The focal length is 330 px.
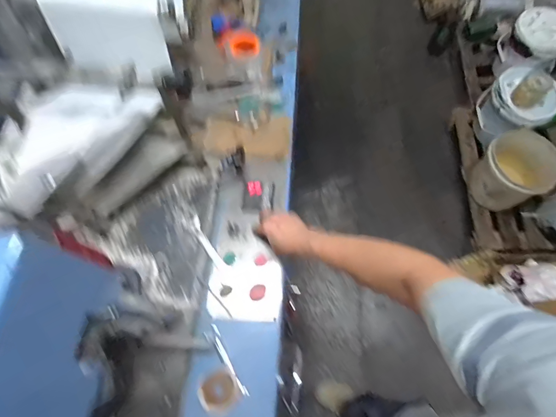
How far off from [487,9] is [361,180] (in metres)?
1.259

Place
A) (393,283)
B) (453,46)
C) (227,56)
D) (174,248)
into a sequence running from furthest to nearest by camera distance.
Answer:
(453,46) → (227,56) → (174,248) → (393,283)

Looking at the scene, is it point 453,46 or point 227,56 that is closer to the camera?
point 227,56

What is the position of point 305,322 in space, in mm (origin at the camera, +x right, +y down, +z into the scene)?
(120, 488, 1430)

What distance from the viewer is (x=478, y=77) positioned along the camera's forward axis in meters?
1.710

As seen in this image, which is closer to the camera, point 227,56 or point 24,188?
point 24,188

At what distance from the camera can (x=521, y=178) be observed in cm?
140.0

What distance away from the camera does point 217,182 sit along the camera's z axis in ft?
2.666

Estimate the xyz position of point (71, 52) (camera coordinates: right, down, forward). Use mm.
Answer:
(-430, -328, 750)

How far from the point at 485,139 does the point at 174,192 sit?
1.471 m

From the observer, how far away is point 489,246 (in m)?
1.407

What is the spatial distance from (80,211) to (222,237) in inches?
10.54

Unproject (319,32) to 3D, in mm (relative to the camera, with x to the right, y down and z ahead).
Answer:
(272, -1138, 2145)

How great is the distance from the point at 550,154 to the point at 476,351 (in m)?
1.347

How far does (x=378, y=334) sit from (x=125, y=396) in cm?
107.2

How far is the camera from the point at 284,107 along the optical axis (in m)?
0.888

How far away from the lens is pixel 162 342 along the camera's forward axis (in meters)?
0.639

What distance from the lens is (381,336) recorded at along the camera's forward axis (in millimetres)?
1385

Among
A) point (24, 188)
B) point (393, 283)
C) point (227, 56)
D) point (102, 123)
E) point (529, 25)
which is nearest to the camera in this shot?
point (393, 283)

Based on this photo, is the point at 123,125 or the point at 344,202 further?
the point at 344,202

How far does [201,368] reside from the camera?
2.103 ft

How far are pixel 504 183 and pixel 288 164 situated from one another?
941 mm

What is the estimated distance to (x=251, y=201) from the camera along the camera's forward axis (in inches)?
30.52
